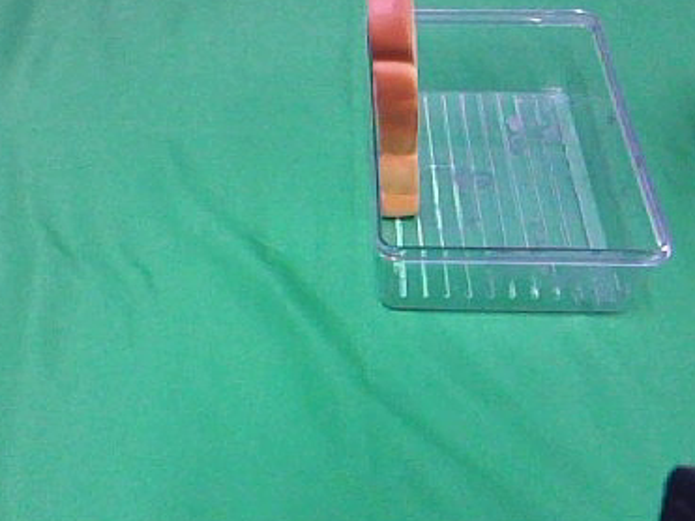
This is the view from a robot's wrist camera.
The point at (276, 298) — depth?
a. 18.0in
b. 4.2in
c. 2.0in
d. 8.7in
a.
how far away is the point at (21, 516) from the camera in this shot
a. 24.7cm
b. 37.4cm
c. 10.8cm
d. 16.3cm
b.
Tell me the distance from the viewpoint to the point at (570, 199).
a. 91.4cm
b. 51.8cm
b.
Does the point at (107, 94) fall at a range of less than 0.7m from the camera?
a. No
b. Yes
b.
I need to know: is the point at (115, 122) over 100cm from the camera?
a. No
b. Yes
a.
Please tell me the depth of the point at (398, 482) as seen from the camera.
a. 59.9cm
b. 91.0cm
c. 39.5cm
c.
